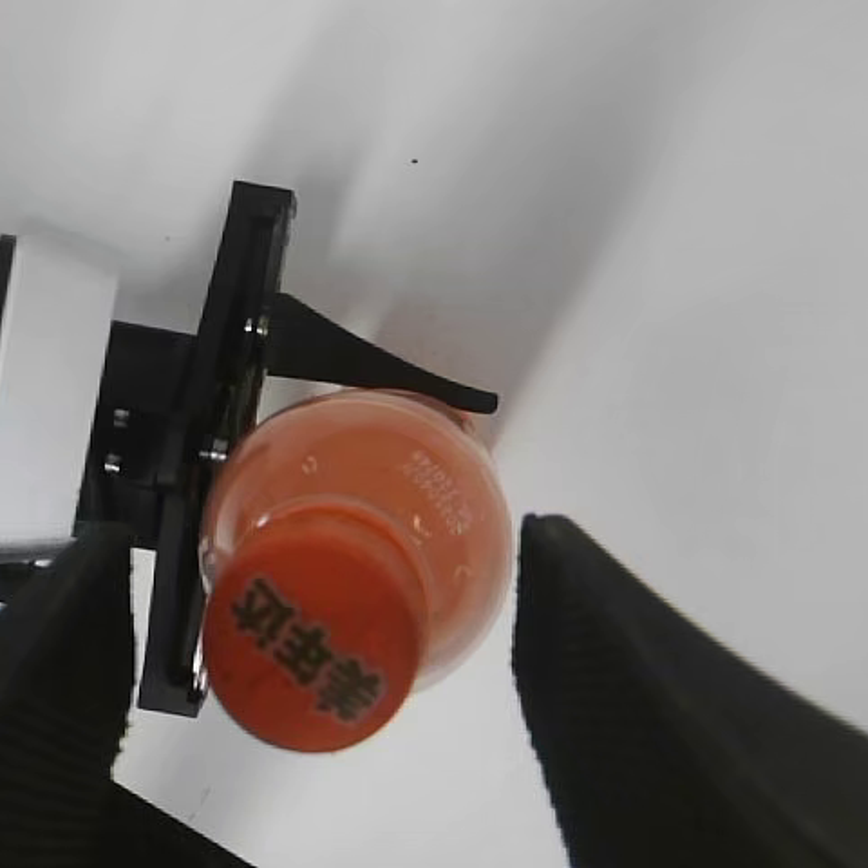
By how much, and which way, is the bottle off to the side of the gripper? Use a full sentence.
To be in line with the bottle, the fingertips should slide 0.004 meters right.
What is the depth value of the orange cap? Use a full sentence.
Seen from the camera, the orange cap lies at a depth of 0.113 meters.
